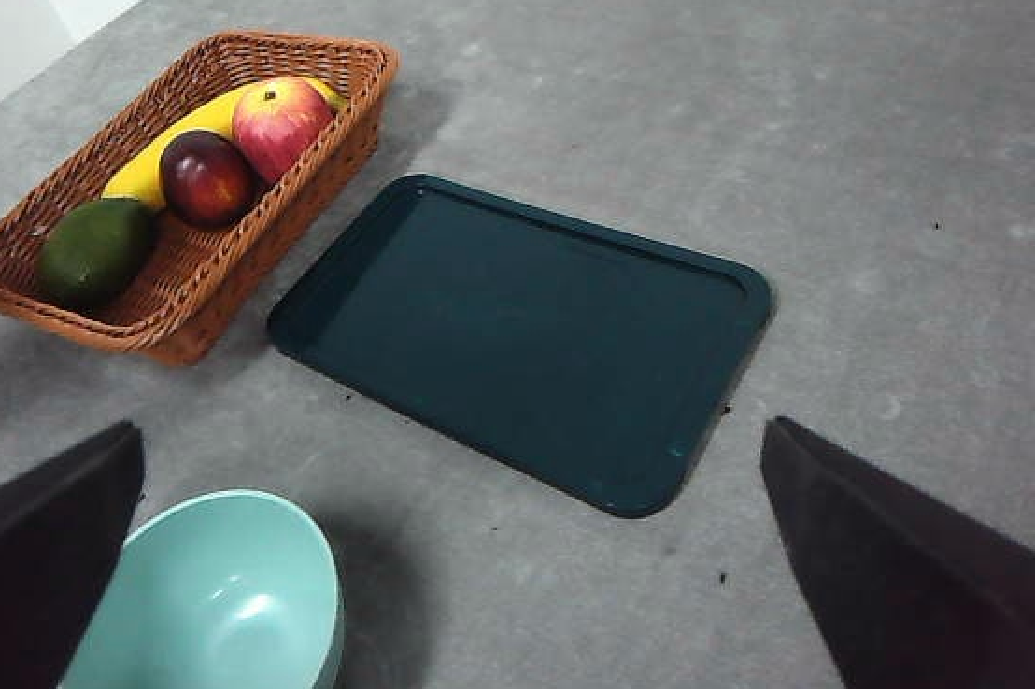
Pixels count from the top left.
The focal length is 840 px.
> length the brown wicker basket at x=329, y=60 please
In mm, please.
300mm
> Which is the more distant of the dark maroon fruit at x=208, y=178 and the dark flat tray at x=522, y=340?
the dark maroon fruit
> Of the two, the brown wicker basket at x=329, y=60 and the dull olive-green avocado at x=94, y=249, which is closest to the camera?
the dull olive-green avocado
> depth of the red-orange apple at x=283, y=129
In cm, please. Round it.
58cm
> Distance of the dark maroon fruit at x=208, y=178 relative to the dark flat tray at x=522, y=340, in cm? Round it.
24cm
